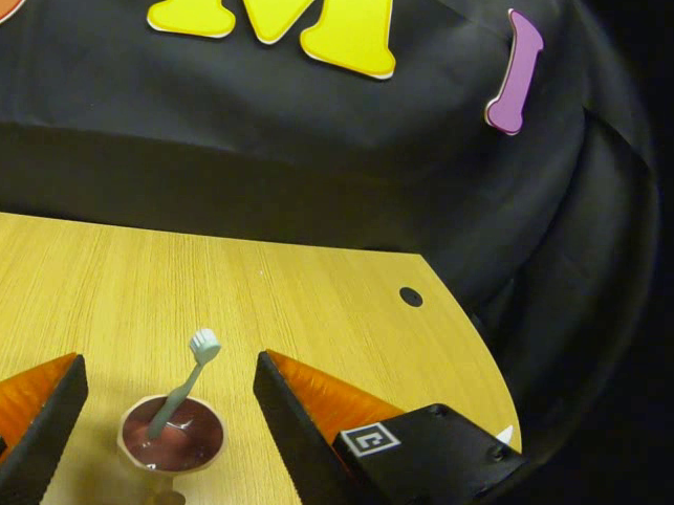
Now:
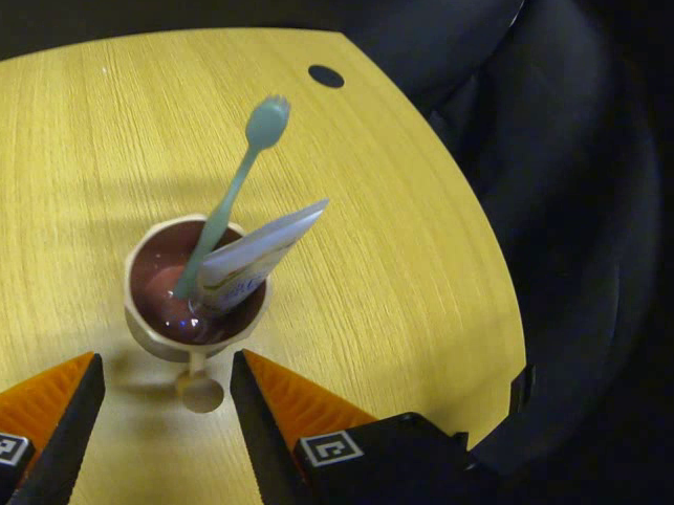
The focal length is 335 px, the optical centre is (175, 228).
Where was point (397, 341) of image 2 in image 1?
hidden
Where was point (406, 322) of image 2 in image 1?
hidden
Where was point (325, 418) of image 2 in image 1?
on the gripper
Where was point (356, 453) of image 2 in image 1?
on the gripper
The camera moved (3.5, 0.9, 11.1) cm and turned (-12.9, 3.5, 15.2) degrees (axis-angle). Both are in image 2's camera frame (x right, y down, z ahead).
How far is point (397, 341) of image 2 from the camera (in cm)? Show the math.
In image 1: hidden, so can't triangulate
Estimated depth ≈ 20.9 cm
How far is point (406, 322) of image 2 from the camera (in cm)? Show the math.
In image 1: hidden, so can't triangulate
Estimated depth ≈ 21.7 cm
